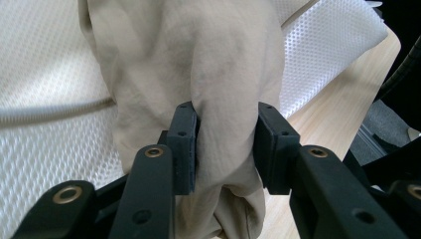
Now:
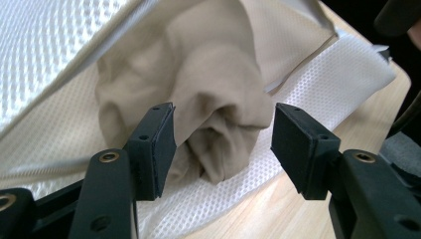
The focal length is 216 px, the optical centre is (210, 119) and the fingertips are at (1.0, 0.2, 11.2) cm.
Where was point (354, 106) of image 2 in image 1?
[345, 64]
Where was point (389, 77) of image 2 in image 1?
[381, 34]
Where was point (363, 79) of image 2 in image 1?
[355, 36]
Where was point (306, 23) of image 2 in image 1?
out of view
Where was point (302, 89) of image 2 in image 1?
[291, 46]
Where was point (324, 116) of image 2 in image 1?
[313, 74]
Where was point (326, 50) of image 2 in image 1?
[318, 3]
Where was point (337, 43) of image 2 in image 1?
out of view
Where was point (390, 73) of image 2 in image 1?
[383, 30]
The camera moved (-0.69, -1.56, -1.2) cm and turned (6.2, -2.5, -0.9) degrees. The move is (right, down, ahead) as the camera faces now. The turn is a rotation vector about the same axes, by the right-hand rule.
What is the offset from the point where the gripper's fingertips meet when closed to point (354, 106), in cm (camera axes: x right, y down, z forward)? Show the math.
Same point in image 1: (345, 64)
Lens distortion: small
With the camera's turn undone = (345, 64) rotated by (-6.2, 2.5, 0.9) degrees = (356, 89)
Parallax in y = 89 − 106 = -17 px
Pixels from centre = 89 − 119 = -30 px
Depth = (focal length × move down − pixels from centre × move ahead) / parallax = (216 × (-1.56) − (-30) × (-1.2)) / (-17) = (-336.96 − 36) / (-17) = -372.96 / (-17) = 21.9 cm
Right of the camera ≈ 14.8 cm
Down from the camera ≈ -1.4 cm
Offset = (right, down, depth) − fingertips = (14.8, -1.4, 21.9) − (1.0, 0.2, 11.2) = (13.8, -1.6, 10.7) cm
If I closed now, would that point be between the fingertips? no
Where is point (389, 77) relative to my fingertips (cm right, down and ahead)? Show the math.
Same point in image 1: (381, 34)
Lens distortion: small
With the camera's turn undone = (381, 34) rotated by (-6.2, 2.5, 0.9) degrees = (391, 60)
Parallax in y = 60 − 77 = -17 px
Pixels from centre = 60 − 119 = -59 px
Depth = (focal length × move down − pixels from centre × move ahead) / parallax = (216 × (-1.56) − (-59) × (-1.2)) / (-17) = (-336.96 − 70.8) / (-17) = -407.76 / (-17) = 24.0 cm
Right of the camera ≈ 20.1 cm
Down from the camera ≈ -4.8 cm
Offset = (right, down, depth) − fingertips = (20.1, -4.8, 24.0) − (1.0, 0.2, 11.2) = (19.1, -5.0, 12.8) cm
If I closed now, would that point be between the fingertips? no
